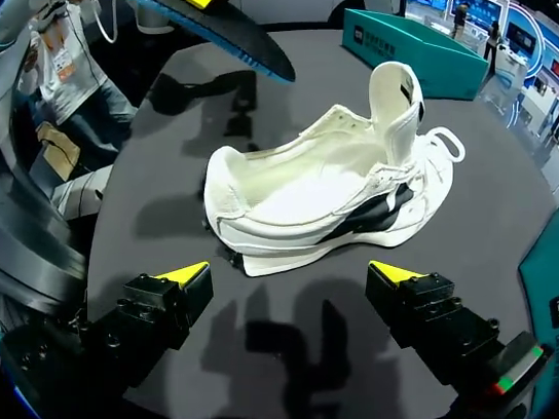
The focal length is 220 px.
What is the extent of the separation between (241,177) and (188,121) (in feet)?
0.920

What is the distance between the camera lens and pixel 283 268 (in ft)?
0.682

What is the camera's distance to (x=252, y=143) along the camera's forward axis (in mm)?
312

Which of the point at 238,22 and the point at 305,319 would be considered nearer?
the point at 238,22

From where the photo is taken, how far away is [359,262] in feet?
0.697

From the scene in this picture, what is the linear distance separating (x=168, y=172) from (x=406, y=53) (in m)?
0.509

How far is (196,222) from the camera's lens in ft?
0.818

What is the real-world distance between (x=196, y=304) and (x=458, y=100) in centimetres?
67.5

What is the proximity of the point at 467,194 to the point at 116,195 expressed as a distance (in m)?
0.546

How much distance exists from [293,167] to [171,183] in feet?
0.635

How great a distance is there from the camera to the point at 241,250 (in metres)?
0.172

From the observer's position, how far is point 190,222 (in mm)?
250

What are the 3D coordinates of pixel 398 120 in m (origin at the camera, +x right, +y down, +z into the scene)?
(0.069, -0.050, 0.105)

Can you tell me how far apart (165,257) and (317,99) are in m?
0.362

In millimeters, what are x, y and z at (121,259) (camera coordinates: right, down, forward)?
(-205, 70, 225)

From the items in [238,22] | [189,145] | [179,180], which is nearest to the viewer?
[238,22]

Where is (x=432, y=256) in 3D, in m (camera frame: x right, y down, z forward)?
(0.175, 0.059, 0.204)

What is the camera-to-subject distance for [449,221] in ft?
0.731

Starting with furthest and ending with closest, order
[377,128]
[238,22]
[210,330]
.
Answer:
[210,330] > [377,128] > [238,22]

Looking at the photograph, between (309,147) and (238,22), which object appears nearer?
(238,22)

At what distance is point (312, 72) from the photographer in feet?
1.424

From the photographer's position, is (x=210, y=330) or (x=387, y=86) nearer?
(x=387, y=86)

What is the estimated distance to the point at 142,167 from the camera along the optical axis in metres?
0.305
